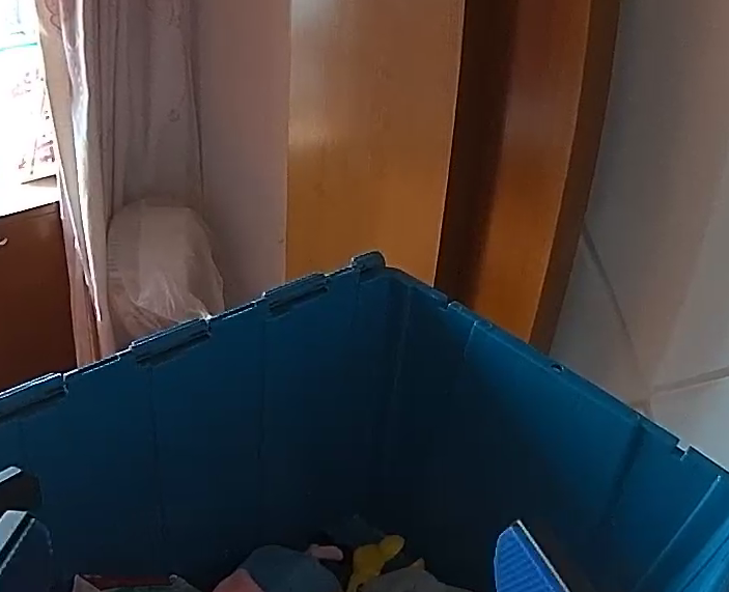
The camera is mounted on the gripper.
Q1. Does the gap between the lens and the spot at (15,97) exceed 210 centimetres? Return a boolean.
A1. false

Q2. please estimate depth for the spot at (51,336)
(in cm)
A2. 148.2 centimetres

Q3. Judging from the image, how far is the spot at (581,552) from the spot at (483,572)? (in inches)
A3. 4.9 inches

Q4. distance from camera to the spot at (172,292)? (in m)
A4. 1.247 metres

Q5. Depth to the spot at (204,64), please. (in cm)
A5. 138.7 centimetres

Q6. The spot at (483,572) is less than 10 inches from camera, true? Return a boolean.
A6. false

